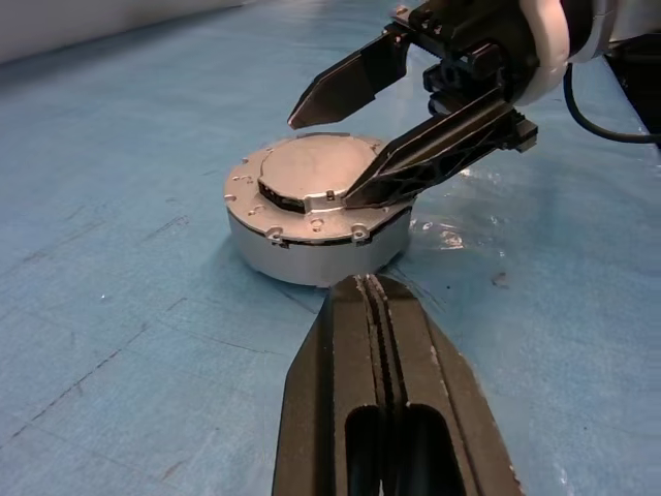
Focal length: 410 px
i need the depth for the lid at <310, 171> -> roughly 19.2 cm
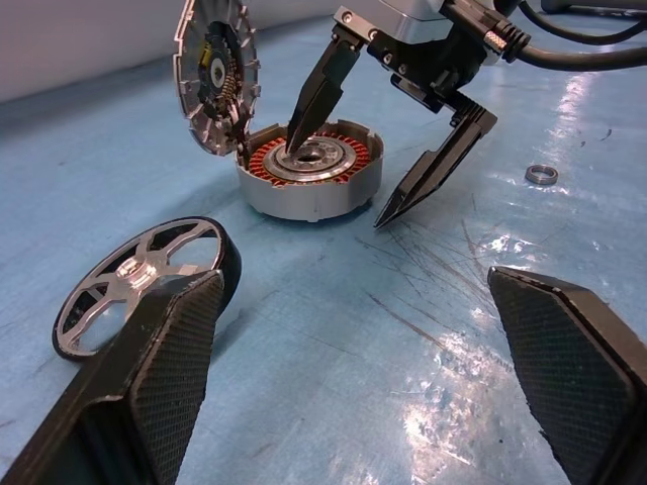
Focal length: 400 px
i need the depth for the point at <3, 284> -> roughly 20.7 cm
